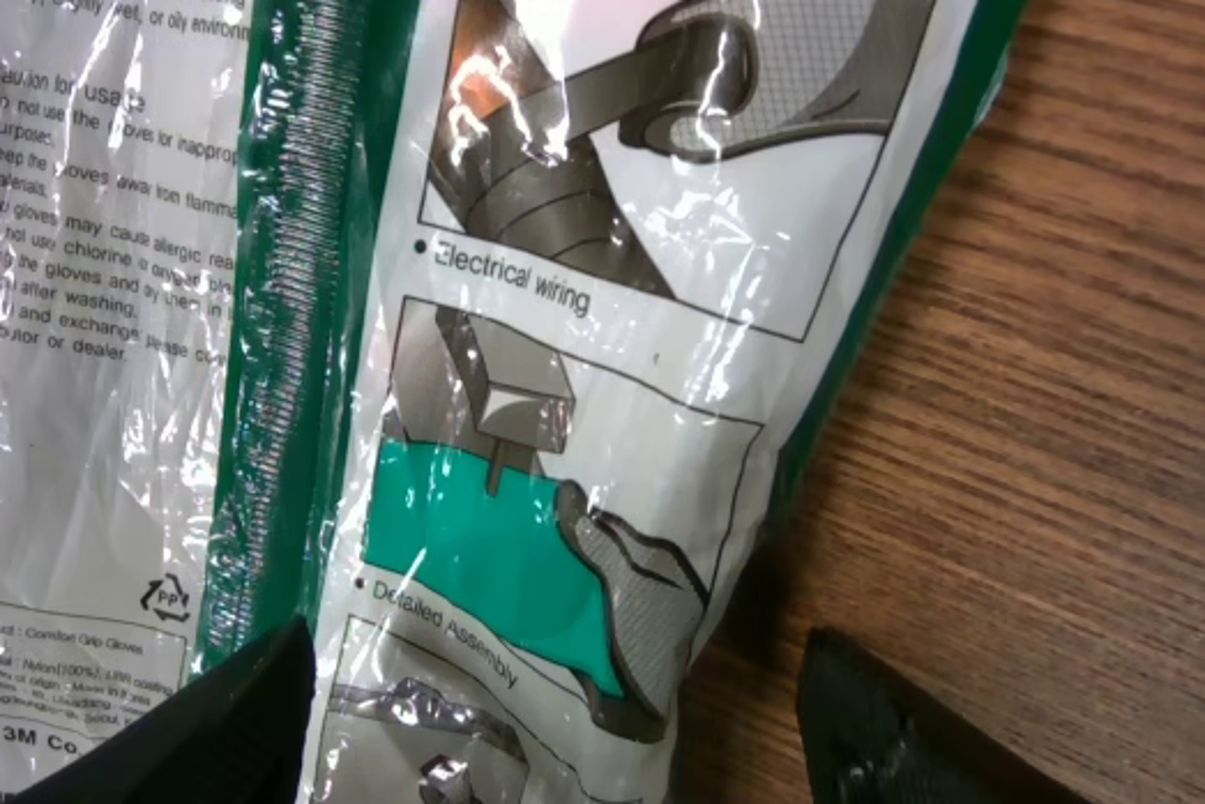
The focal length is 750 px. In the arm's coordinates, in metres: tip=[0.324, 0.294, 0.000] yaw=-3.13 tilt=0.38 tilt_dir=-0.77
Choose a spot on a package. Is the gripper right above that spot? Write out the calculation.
Package: at (422, 247)
Spot straight below the gripper: (555, 661)
Offset right in the picture ≈ -0.013 m
Offset up in the picture ≈ 0.051 m
Picture right, in the arm's axes = (cos(yaw), sin(yaw)) = (cos(-3.13), sin(-3.13)) = (-1.000, -0.012)
Picture up, in the arm's axes = (-sin(yaw), cos(yaw)) = (0.012, -1.000)
Move = offset right × picture right + offset up × picture up = -0.013 × (-1.000, -0.012) + 0.051 × (0.012, -1.000) = (0.014, -0.051) m
Goal = tip + move = (0.324, 0.294) + (0.014, -0.051) = (0.338, 0.243) m
Distance to move = √(0.014² + (-0.051)²) = 0.053 m
Lined up (within 0.02 m)? 0.053 ≥ 0.02, so no
